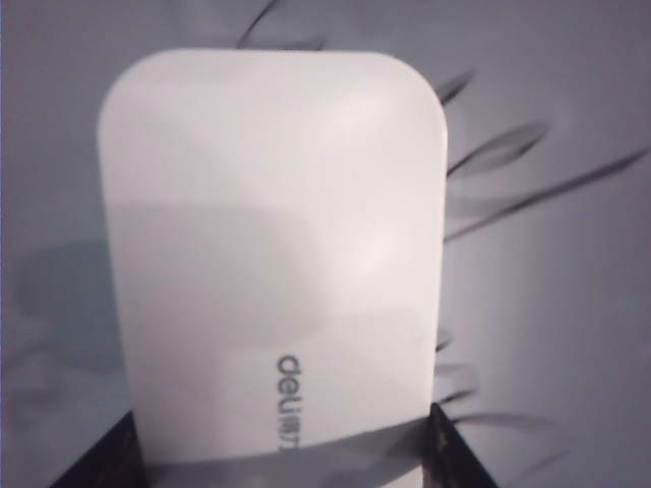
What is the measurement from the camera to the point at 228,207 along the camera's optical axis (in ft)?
0.275

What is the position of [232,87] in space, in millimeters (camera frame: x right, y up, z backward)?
(-17, 27, -80)

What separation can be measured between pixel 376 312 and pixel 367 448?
3.0cm

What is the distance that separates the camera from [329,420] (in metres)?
0.096

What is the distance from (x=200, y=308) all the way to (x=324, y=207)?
30mm

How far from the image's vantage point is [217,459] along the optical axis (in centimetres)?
9.4

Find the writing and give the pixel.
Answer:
[509,154]

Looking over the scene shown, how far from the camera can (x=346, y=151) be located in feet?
0.279

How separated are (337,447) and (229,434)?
2.2cm

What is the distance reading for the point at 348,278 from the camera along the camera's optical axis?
0.294 ft

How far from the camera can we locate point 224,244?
85mm

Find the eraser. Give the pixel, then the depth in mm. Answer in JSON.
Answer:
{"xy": [276, 263], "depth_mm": 87}

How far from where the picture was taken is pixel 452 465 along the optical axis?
8.1cm

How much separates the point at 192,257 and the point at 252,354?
0.88 inches

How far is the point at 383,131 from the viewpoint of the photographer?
0.085 metres

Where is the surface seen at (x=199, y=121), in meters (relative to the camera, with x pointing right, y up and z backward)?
(-0.023, 0.021, -0.080)
